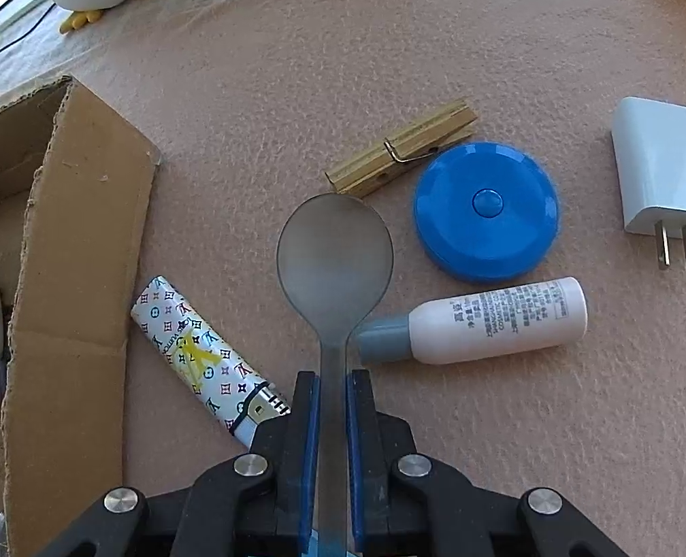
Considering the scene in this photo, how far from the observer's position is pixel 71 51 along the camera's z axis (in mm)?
262

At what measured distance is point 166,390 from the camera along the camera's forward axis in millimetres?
154

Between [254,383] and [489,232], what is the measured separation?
0.09m

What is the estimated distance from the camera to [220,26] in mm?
208

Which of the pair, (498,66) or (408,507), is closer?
(408,507)

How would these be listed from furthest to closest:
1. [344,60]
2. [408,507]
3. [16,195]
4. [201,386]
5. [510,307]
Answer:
[16,195]
[344,60]
[201,386]
[510,307]
[408,507]

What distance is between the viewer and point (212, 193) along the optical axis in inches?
6.81

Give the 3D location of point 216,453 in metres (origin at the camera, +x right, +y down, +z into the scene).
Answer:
(-0.047, 0.066, 0.142)

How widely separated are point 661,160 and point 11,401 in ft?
0.73

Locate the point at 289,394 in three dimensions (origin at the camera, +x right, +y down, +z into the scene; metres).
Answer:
(-0.018, 0.040, 0.142)

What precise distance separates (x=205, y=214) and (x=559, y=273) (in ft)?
0.46

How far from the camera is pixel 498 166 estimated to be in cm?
13.2

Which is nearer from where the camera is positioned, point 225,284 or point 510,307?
point 510,307

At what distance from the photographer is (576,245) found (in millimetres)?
131

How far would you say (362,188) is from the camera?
14.8 centimetres

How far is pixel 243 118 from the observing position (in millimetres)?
181

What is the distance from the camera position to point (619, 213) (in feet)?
0.42

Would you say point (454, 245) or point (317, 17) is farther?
point (317, 17)

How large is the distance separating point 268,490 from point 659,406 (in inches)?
5.04

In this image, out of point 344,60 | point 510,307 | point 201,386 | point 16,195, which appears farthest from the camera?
point 16,195

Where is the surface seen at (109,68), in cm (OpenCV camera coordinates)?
(-15.9, -14.4, 22.9)

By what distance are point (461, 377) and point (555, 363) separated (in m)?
0.03

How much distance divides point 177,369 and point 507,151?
0.14 meters
